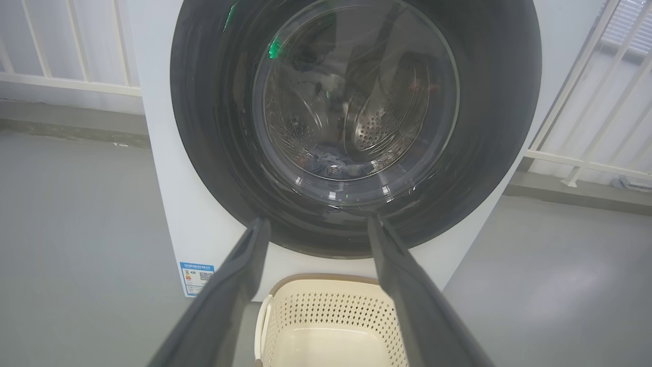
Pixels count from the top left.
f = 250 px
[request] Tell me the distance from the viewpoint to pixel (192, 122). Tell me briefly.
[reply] Roughly 0.331 meters from the viewpoint.
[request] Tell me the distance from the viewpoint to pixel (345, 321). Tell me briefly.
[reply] Roughly 0.586 meters from the viewpoint.
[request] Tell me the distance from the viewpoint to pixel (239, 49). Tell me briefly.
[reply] Roughly 0.305 meters from the viewpoint.
